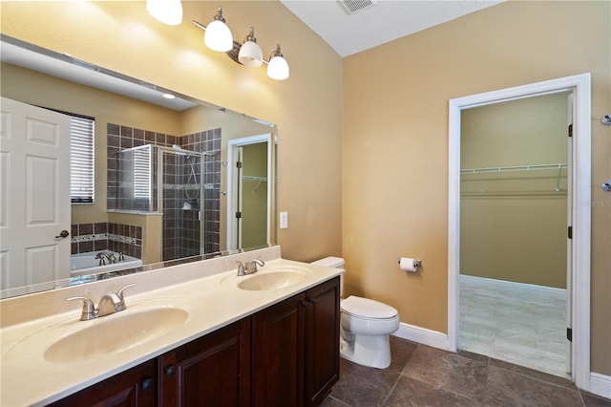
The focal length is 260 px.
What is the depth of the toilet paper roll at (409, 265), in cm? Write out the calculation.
Edges: (398, 263), (420, 265)
Physical size ~ 19.7 cm
Size in the image = sqrt((420 - 398)**2 + (265 - 263)**2) = 22 px
Distance = focal length * physical size / size in the image = 260 * 19.7 / 22 = 232.8 cm
